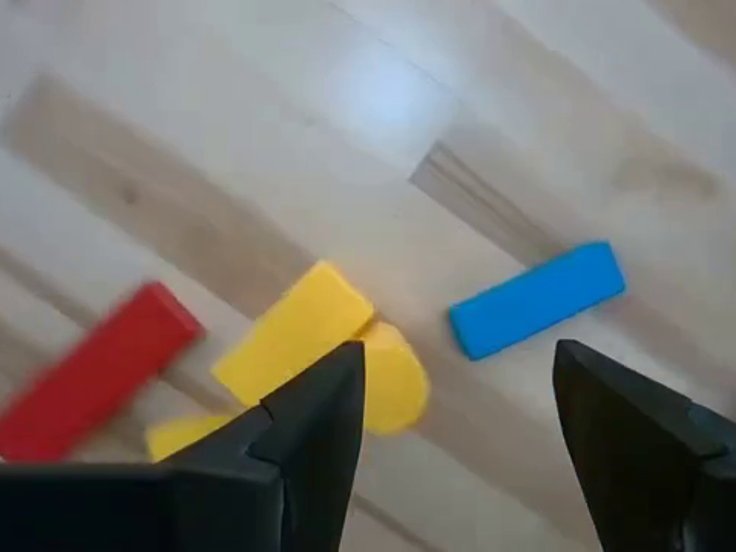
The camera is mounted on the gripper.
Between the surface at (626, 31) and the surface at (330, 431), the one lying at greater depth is the surface at (626, 31).
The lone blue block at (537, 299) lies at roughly 20.5 centimetres from the camera.
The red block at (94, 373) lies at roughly 20.7 centimetres from the camera.
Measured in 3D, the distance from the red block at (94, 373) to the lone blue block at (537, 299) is 18.3 centimetres.
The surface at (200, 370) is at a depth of 22.1 centimetres.
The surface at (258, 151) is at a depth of 21.9 centimetres.
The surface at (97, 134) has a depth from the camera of 21.8 centimetres.
